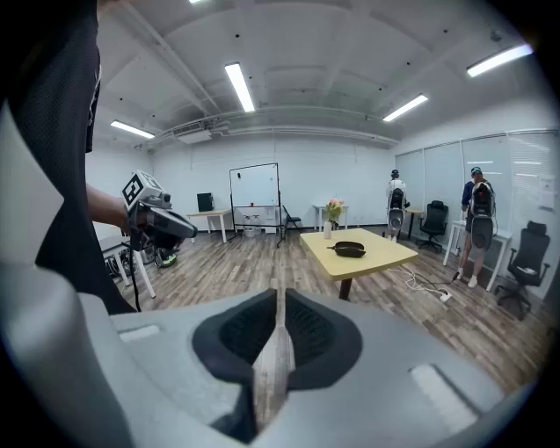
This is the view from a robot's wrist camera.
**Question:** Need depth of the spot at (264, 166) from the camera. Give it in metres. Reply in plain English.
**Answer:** Seen from the camera, the spot at (264, 166) lies at a depth of 2.741 metres.

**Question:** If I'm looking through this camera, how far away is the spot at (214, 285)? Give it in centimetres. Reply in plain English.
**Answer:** The spot at (214, 285) has a depth from the camera of 156.0 centimetres.

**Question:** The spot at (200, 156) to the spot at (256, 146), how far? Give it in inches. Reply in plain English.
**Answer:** From the spot at (200, 156) to the spot at (256, 146) it is 74.8 inches.

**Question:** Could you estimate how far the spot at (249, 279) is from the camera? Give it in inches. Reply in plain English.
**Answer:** The range from the camera to the spot at (249, 279) is 67.6 inches.

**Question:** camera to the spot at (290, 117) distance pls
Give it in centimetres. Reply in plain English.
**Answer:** Along the camera's viewing axis, the spot at (290, 117) is 325.8 centimetres out.

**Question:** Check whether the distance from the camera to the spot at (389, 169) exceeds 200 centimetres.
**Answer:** Yes

